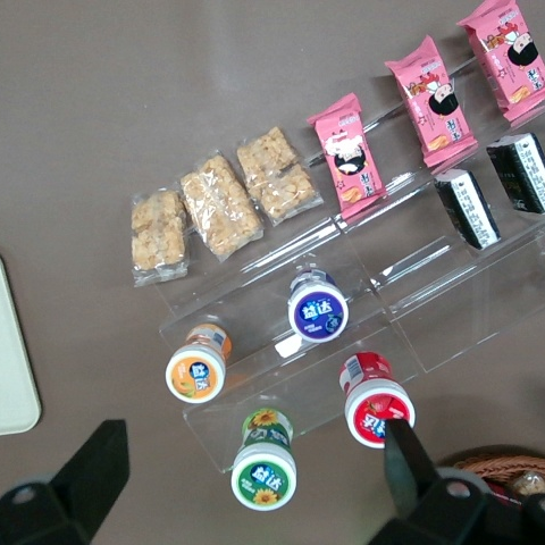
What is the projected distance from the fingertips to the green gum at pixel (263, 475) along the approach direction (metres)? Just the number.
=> 0.192
